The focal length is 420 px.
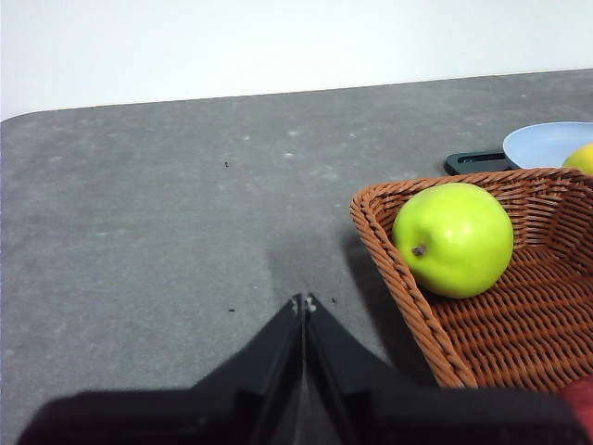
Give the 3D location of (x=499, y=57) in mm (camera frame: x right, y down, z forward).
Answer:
(368, -312, 795)

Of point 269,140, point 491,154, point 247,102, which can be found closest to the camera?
point 491,154

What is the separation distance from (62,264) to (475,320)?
320 millimetres

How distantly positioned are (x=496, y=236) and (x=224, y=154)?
366mm

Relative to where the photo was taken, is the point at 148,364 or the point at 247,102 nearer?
the point at 148,364

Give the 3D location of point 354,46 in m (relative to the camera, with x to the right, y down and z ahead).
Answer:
(0.088, -0.306, 0.734)

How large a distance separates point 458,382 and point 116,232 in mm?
324

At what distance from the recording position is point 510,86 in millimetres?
746

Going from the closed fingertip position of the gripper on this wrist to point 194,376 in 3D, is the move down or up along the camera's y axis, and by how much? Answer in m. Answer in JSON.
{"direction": "down", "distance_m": 0.066}

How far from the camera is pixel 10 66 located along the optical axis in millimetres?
651

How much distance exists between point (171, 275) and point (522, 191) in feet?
0.93

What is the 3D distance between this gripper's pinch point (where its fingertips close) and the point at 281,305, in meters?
0.18

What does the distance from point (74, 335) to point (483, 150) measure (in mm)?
474

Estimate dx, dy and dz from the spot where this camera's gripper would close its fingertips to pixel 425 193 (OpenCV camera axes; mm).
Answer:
(79, -46, 140)

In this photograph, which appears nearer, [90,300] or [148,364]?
[148,364]

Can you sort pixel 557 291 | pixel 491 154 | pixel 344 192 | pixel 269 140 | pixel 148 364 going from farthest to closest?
pixel 269 140 > pixel 491 154 > pixel 344 192 > pixel 557 291 > pixel 148 364

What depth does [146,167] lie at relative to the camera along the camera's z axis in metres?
0.50

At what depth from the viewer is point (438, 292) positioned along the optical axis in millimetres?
262

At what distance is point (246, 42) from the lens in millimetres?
696

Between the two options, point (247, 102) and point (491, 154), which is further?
point (247, 102)

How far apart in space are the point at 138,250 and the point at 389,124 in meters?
0.40

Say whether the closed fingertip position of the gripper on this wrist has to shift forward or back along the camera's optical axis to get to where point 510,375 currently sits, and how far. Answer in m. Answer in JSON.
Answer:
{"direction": "forward", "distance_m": 0.102}

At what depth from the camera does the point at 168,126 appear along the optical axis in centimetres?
62.2

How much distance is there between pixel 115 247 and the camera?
367 millimetres

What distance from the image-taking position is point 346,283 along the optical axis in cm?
32.3

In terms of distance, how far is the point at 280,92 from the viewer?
29.61 inches

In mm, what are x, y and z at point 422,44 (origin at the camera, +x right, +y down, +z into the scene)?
(213, -318, 755)
